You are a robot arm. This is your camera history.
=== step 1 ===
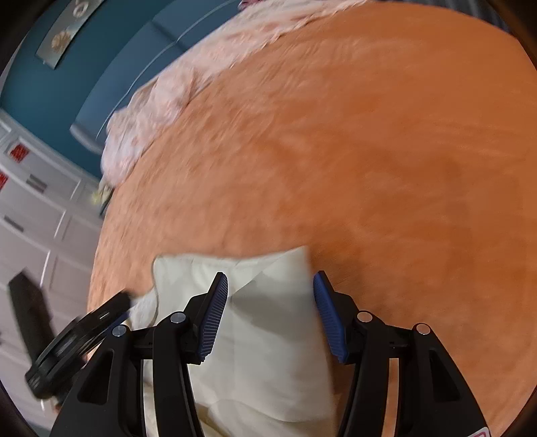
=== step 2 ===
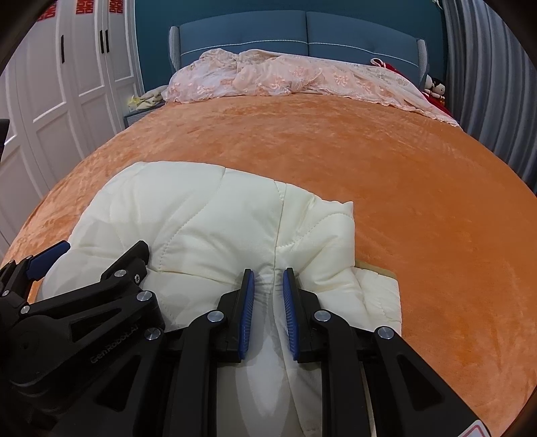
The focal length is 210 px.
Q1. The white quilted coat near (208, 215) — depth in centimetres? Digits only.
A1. 12.4

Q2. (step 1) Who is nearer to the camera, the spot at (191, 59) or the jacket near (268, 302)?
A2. jacket near (268, 302)

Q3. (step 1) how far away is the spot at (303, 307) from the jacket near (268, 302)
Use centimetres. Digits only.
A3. 2.7

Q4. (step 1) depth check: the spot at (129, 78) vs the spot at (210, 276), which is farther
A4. spot at (129, 78)

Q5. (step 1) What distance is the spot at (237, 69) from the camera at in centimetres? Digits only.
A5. 58.1

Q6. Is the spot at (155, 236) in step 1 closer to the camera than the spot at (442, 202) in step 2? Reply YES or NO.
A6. NO

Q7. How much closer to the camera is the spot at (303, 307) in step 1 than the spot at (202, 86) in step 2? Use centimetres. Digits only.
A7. 70.2

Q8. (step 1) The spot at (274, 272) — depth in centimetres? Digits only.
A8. 15.1

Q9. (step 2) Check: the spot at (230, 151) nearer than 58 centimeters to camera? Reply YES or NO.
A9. YES

